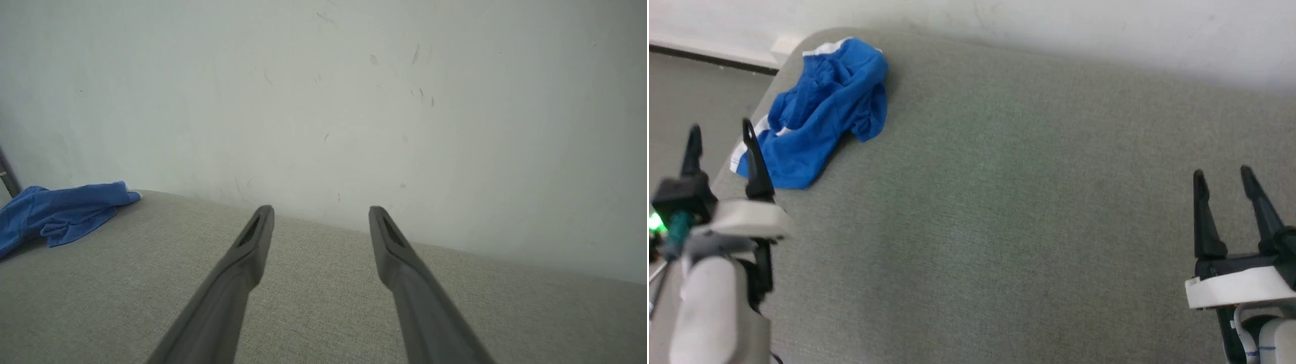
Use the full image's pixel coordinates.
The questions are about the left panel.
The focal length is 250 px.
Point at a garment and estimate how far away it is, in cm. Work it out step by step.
Location: (56, 211)
Edge pixels: (61, 189), (73, 242)
Size in pixels = √((73 − 61)² + (242 − 189)²) = 54 px
Actual size ≈ 8.1 cm
Distance = focal length × actual size / size in pixels = 250 × 8.1 / 54 = 37.5 cm
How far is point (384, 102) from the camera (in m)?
0.408
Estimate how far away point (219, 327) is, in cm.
6.1
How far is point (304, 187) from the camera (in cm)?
54.9
